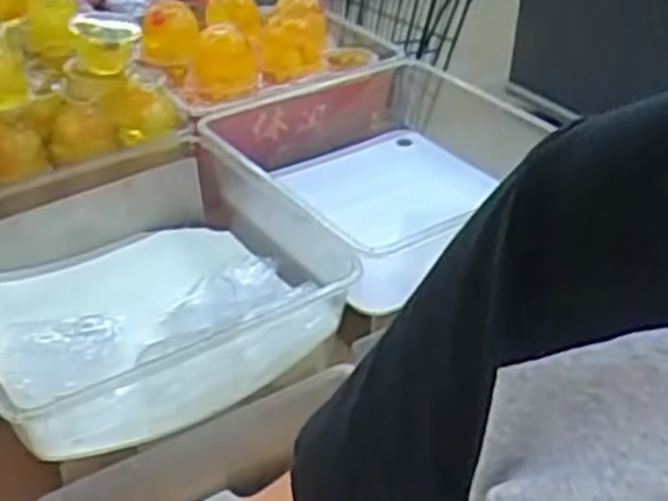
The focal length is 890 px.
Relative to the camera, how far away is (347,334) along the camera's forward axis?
0.80 meters

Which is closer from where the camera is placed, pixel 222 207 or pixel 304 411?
pixel 304 411

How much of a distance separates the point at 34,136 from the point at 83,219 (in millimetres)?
94

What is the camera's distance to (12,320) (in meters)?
0.76

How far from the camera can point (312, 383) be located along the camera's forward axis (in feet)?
2.52

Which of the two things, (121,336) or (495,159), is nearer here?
(121,336)

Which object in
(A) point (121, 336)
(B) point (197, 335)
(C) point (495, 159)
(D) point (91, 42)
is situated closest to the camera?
(B) point (197, 335)

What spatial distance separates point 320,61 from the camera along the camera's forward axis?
1167 millimetres

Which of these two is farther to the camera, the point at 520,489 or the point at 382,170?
the point at 382,170

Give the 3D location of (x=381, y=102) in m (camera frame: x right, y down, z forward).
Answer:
(0.061, -0.191, 1.149)

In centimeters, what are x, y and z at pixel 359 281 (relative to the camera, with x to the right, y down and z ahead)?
(2.2, 2.6, 74.8)

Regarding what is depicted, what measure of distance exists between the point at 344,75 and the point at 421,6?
0.97 meters

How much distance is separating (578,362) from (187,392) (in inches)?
19.30

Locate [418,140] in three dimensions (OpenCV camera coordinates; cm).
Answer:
(10.5, -13.6, 110.8)

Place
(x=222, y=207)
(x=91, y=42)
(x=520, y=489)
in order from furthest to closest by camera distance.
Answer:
(x=222, y=207)
(x=91, y=42)
(x=520, y=489)

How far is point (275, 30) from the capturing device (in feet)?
3.73

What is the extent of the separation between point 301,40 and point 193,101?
7.15 inches

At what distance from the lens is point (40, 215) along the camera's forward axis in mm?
848

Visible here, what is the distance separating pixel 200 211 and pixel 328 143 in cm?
23.5

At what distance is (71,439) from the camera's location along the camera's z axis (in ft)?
2.10

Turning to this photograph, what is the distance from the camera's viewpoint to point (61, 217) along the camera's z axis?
864 mm

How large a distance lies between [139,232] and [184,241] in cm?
6.3

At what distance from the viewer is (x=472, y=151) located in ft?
3.89
